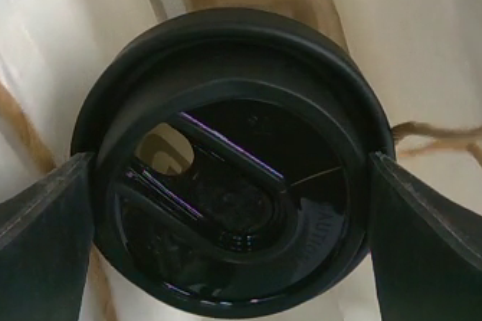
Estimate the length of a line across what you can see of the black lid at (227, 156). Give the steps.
True span ≈ 8.2 cm
Edge pixels: (194, 314), (259, 12)
Span in the image = √((259 − 194)² + (314 − 12)²) = 309 px
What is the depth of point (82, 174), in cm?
12.6
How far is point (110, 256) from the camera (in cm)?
14.5
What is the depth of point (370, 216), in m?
0.135
